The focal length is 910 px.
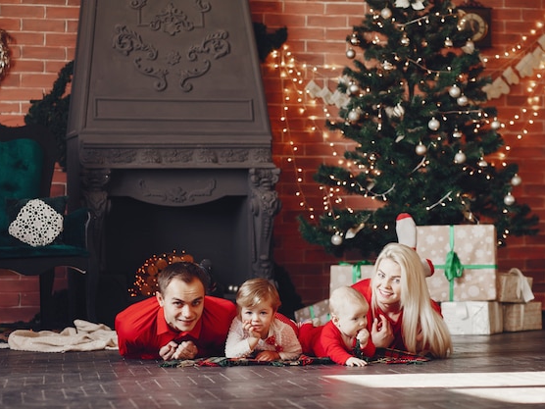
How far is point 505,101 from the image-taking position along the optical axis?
663 cm

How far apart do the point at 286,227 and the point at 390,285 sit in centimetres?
252

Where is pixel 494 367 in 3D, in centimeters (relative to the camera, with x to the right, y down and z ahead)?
(88, 65, 361)

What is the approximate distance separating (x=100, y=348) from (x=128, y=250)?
159cm

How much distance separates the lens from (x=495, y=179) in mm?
5623

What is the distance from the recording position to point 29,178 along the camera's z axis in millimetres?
5362

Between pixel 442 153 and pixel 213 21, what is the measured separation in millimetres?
1669

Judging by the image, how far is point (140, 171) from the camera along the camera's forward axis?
5.49 metres

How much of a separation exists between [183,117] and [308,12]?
1388 mm

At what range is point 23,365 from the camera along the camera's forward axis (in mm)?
3796

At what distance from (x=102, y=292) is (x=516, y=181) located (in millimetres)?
2570

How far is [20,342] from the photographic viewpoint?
4.45 metres

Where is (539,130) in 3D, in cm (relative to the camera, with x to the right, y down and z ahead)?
(196, -54, 668)

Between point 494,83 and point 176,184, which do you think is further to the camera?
point 494,83

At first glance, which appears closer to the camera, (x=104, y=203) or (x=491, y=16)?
(x=104, y=203)

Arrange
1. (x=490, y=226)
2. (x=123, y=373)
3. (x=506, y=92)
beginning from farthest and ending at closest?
1. (x=506, y=92)
2. (x=490, y=226)
3. (x=123, y=373)

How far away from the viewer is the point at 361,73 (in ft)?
18.3

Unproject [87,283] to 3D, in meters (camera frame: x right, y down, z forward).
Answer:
(-0.99, 0.43, 4.89)

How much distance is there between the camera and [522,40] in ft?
21.7

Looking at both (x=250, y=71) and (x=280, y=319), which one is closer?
(x=280, y=319)

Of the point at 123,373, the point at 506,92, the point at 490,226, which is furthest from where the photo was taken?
the point at 506,92

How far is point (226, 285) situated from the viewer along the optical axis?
596 centimetres

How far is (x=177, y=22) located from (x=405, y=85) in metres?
1.61
